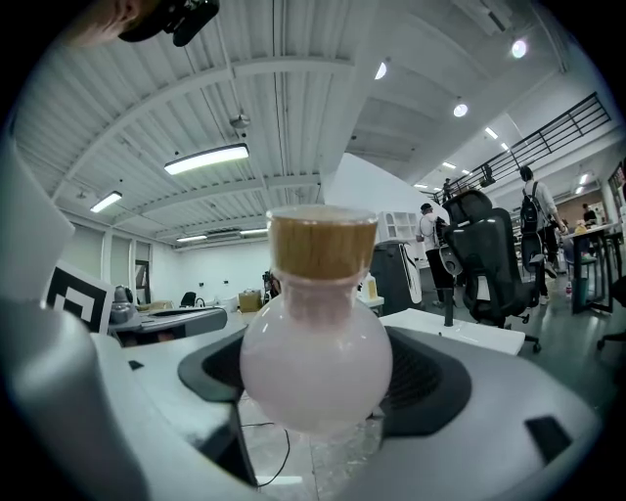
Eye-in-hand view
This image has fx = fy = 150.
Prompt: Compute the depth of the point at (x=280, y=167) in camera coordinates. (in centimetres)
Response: 226.4 centimetres

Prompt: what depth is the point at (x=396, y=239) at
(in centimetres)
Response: 291.0 centimetres

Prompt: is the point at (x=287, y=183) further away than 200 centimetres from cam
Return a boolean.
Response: true

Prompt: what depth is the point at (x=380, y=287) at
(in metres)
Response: 1.620 metres

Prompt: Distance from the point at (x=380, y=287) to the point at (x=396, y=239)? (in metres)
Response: 1.765 metres

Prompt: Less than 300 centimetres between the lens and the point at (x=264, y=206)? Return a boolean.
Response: false

